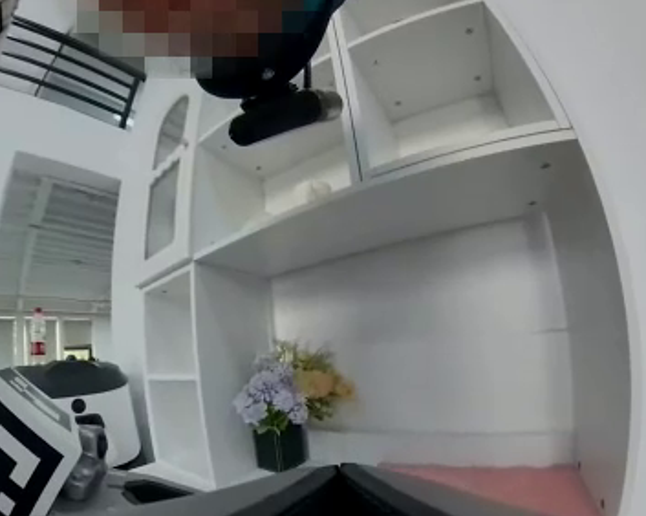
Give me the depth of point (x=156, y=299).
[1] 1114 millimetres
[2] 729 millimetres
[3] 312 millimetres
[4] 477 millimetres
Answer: 2
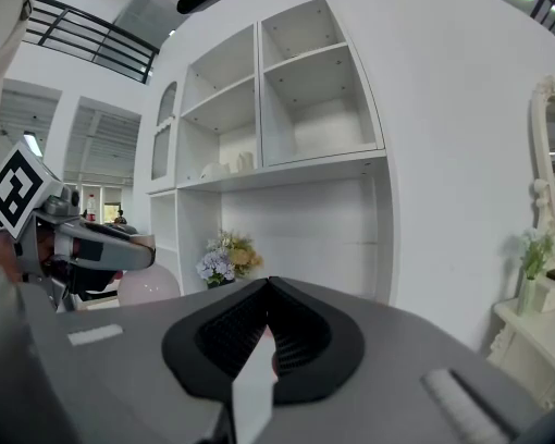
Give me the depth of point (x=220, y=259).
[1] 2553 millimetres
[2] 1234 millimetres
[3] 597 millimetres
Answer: 3
